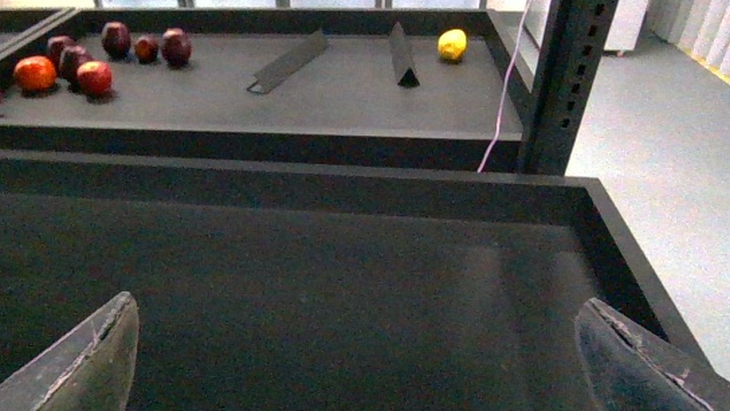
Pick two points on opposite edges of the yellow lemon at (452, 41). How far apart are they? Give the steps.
Real size ≈ 8.3 cm
Edge pixels: (452, 28), (452, 63)
Size in the image = 63 - 28 = 35 px
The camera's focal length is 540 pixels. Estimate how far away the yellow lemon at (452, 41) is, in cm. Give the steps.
Depth = focal length × real size / size in the image = 540 × 8.3 / 35 = 128.1 cm
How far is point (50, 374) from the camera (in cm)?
7.5
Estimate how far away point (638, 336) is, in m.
0.09
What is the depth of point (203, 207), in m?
0.83
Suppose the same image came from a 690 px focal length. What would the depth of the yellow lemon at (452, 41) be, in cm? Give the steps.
Depth = focal length × real size / size in the image = 690 × 8.3 / 35 = 163.6 cm
